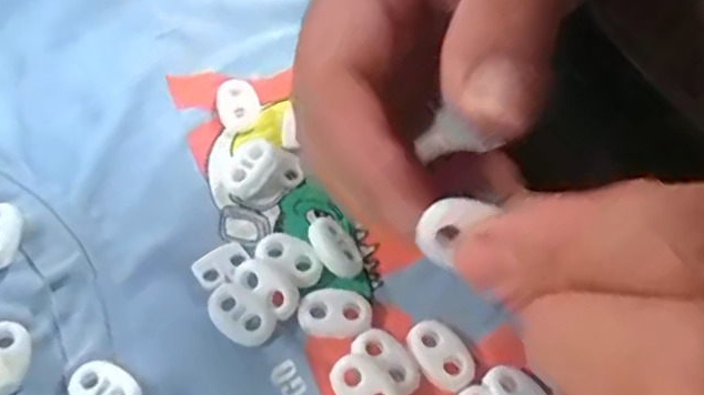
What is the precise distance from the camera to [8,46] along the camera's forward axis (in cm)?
27.1

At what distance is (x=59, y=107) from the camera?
0.854 feet

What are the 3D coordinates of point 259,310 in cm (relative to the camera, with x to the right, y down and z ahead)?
(-2.9, 3.4, 22.2)

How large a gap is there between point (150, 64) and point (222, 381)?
0.424ft

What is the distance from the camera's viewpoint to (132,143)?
0.256 m

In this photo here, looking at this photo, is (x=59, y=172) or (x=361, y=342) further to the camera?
(x=59, y=172)

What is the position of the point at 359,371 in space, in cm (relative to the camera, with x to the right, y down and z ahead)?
(0.2, 4.9, 21.1)

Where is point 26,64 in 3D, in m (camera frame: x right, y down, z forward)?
(-0.125, -0.051, 0.269)

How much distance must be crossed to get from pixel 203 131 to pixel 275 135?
0.087 feet

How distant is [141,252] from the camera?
0.764 feet

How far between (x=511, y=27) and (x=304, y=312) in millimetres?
111

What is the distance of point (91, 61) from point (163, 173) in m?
0.058

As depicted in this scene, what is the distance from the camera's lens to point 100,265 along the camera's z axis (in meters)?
0.228

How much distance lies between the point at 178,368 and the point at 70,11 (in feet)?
0.505

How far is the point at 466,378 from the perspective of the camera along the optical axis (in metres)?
0.217

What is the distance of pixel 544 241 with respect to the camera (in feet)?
0.433

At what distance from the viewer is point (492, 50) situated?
15.1 centimetres

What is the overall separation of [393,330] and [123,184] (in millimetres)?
104

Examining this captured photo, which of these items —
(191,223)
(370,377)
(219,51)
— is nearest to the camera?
(370,377)

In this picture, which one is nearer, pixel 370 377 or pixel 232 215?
pixel 370 377

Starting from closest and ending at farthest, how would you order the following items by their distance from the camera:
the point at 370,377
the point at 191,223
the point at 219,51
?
the point at 370,377 < the point at 191,223 < the point at 219,51

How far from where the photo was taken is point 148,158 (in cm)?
25.5

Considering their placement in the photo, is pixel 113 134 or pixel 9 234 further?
pixel 113 134
